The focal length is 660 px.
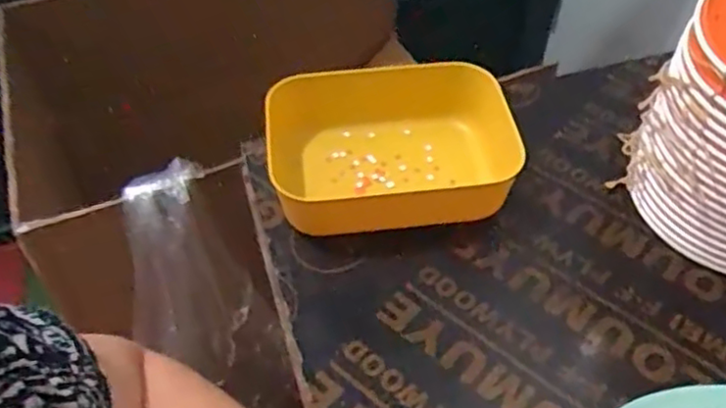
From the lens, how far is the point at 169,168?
0.723 m

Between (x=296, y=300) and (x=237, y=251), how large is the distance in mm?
272

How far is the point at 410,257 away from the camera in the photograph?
1.632 feet

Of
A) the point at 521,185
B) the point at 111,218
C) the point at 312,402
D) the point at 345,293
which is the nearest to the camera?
the point at 312,402

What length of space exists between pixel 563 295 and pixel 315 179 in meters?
0.217

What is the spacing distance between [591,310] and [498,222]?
0.317ft

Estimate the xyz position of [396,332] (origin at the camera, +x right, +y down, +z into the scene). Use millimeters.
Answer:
(23, 90, 461)

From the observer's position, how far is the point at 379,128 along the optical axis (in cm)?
59.4

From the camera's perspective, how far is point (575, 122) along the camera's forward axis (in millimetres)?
589

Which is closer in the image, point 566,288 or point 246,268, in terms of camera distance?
point 566,288

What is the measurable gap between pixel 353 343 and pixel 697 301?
0.248 metres

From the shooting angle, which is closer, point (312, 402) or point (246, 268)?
point (312, 402)

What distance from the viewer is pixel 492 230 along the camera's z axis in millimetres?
516

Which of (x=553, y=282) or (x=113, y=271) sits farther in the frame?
(x=113, y=271)

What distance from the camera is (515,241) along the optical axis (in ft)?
1.669

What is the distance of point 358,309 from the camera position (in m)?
0.471

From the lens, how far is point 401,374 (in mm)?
445

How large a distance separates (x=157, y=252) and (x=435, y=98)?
13.95 inches

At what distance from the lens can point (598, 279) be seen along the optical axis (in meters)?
0.491

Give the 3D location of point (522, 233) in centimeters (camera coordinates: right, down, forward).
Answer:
(12.4, 2.3, 51.4)

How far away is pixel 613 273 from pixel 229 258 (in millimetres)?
418

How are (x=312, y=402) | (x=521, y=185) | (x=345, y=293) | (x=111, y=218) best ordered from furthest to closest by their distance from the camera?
(x=111, y=218)
(x=521, y=185)
(x=345, y=293)
(x=312, y=402)

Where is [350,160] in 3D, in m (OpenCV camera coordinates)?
(-0.011, -0.038, 0.570)
